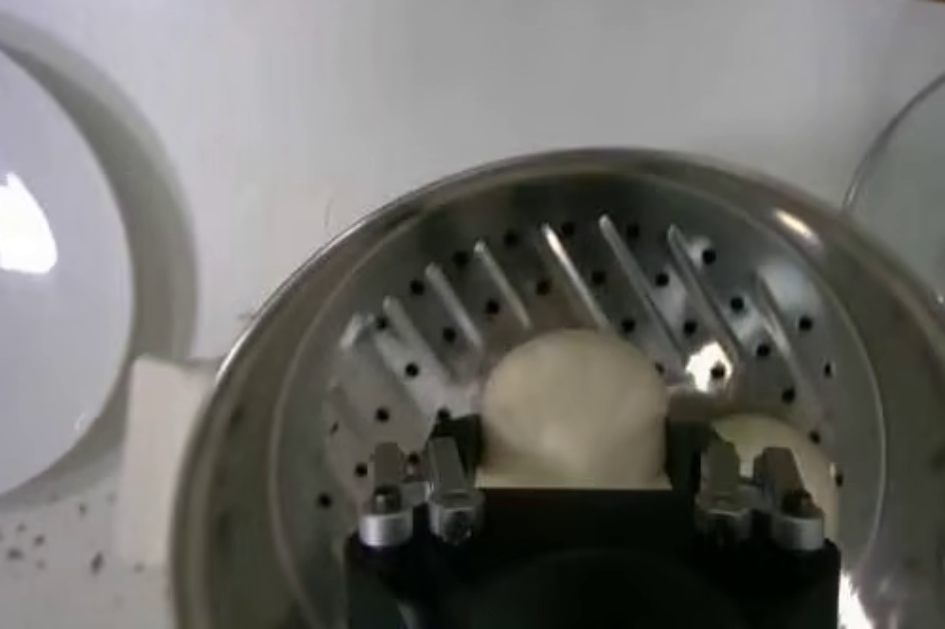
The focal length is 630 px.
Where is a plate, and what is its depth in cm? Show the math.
Pixel: (31, 281)
Edge pixels: (30, 78), (30, 478)
Apparent size = 478 − 78 = 400 px
True size ≈ 25.3 cm
Distance = focal length × true size ÷ apparent size = 630 × 25.3 ÷ 400 = 39.8 cm
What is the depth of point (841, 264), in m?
0.237
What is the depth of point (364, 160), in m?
0.405
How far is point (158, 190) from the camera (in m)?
0.402
